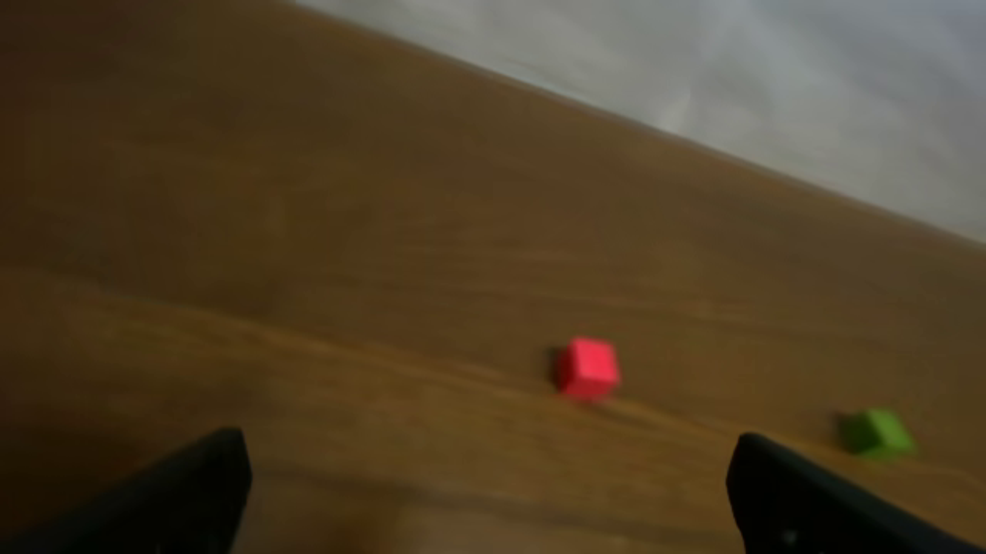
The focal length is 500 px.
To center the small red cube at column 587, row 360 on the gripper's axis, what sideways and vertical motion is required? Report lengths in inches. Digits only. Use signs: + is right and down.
[2.3, 4.0]

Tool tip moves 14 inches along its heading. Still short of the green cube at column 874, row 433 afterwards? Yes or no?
No.

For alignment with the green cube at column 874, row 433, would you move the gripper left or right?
right

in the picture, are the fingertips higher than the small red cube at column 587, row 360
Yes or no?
No.

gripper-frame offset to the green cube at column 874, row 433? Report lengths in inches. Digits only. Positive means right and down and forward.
[10.5, 6.8, 7.7]

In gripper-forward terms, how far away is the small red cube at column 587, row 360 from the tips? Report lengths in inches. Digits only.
6.9

